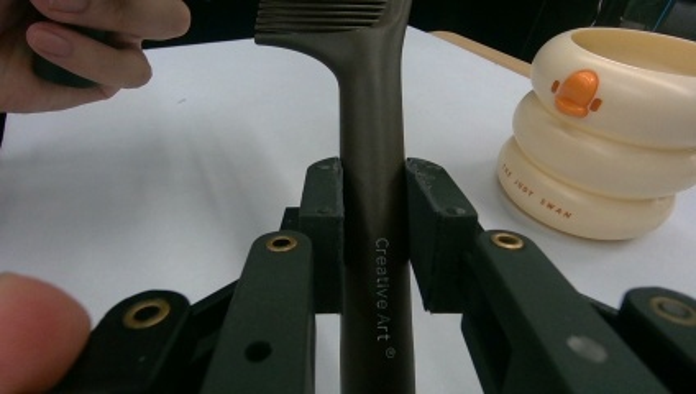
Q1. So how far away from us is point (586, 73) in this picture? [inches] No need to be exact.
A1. 7 inches.

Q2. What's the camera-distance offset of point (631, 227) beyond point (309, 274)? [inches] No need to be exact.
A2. 5 inches.

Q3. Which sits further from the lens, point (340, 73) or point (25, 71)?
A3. Point (25, 71).

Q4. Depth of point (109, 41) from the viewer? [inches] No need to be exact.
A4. 6 inches.

